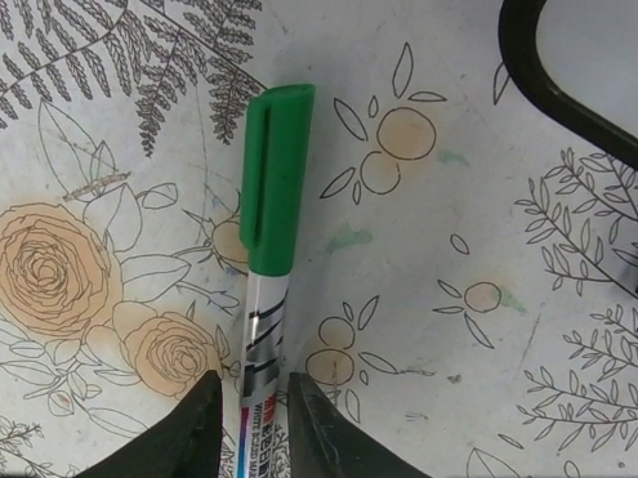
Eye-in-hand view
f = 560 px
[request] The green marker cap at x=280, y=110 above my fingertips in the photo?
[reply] Yes.
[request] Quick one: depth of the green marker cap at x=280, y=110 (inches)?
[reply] Around 4.5 in.
